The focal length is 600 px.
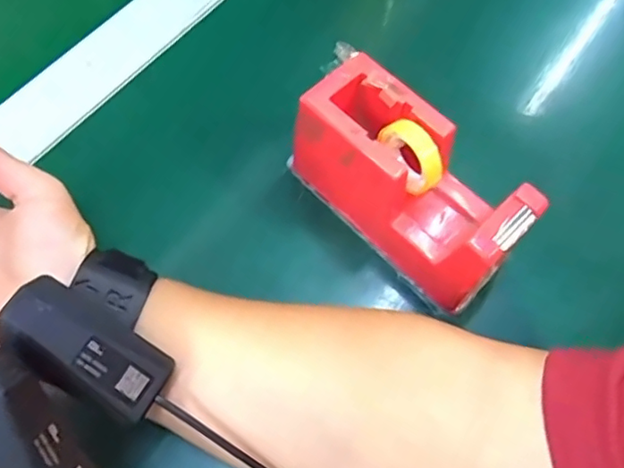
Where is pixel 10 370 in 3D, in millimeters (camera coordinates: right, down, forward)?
(-109, 49, 215)

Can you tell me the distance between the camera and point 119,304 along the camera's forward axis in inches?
10.99

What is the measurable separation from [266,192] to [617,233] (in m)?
0.651

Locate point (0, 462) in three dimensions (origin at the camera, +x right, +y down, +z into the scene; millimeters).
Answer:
(-108, 79, 210)

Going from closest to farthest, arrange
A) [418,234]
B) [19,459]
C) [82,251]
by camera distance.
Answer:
[19,459], [82,251], [418,234]

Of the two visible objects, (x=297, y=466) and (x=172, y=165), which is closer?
(x=297, y=466)

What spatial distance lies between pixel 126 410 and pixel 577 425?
0.576 ft

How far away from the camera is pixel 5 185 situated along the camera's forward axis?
300 millimetres

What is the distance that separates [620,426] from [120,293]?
21.3 centimetres

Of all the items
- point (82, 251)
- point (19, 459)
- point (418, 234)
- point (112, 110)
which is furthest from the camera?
point (112, 110)

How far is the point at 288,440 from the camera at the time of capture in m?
0.259

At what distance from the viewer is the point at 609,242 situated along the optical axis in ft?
2.956

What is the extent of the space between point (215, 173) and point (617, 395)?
295mm

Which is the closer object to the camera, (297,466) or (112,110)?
(297,466)

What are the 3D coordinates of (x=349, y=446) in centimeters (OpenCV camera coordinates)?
(1.5, 8.7, 25.8)

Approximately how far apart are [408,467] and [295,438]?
0.157 ft

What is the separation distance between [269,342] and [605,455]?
5.41 inches

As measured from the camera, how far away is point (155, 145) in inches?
17.04

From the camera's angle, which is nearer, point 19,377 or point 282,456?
point 19,377

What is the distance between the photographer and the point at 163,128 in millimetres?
428

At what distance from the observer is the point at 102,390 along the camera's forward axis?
241 mm

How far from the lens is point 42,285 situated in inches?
9.66

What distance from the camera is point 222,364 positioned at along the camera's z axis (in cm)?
26.7
